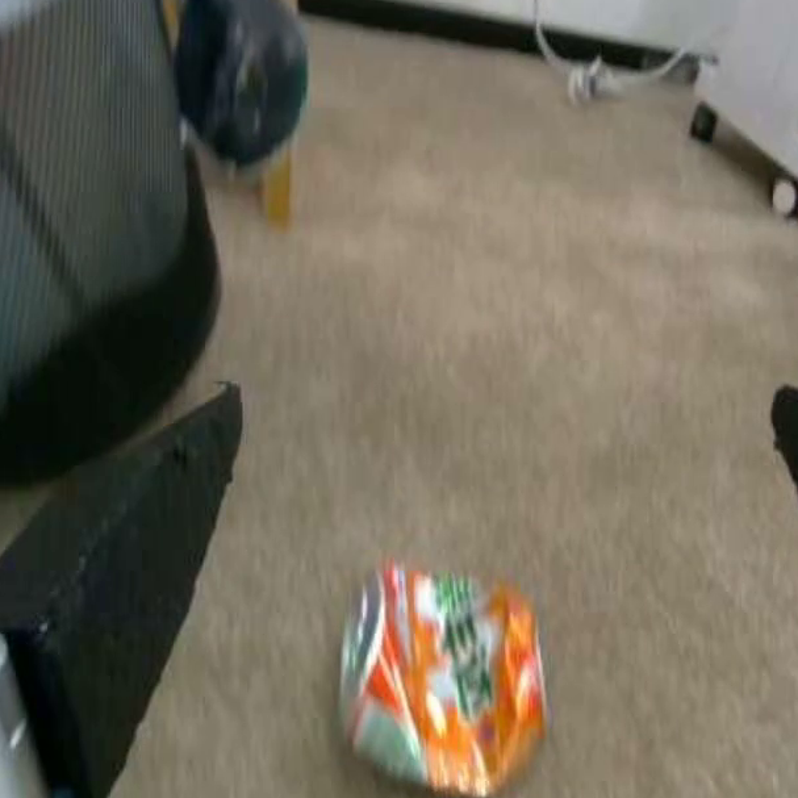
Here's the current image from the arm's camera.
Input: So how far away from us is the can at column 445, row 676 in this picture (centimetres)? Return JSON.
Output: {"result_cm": 32.0}
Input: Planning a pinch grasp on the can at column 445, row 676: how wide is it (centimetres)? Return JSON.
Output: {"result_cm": 10.3}
